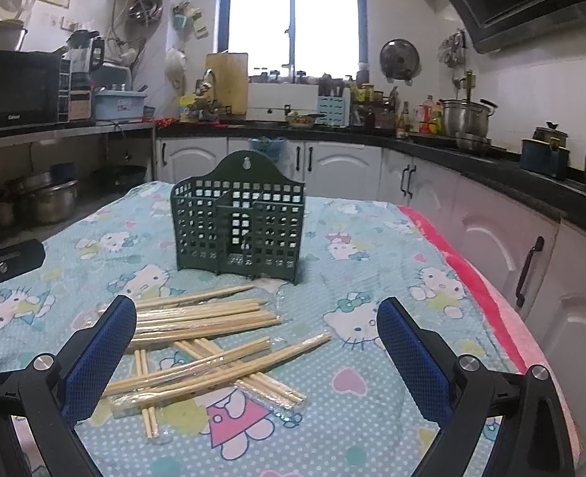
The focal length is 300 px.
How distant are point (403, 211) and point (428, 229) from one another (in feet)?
0.462

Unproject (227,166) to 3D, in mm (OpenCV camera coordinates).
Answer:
(-95, -104, 415)

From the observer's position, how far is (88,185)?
1313mm

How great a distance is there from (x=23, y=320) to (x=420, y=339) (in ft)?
1.238

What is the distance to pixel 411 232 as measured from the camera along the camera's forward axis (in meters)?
0.574

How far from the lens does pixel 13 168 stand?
2.673ft

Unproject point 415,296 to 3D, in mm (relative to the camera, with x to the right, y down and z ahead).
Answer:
(165, 78, 368)

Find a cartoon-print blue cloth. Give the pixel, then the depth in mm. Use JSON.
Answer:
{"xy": [380, 267], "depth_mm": 443}

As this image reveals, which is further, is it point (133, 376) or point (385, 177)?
point (385, 177)

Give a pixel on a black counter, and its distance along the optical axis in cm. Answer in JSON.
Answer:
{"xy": [501, 170], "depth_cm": 46.8}

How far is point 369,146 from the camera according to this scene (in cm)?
144.8

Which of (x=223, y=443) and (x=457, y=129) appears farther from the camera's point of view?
(x=457, y=129)

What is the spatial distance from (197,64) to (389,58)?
1383 millimetres

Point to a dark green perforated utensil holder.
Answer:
(239, 227)

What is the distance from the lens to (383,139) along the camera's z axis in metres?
1.396

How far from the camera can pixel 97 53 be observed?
87.1cm

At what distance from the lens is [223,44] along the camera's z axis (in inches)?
72.27

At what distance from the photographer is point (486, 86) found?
1.182 meters

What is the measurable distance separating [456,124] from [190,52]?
5.993ft

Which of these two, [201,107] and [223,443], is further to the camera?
[201,107]
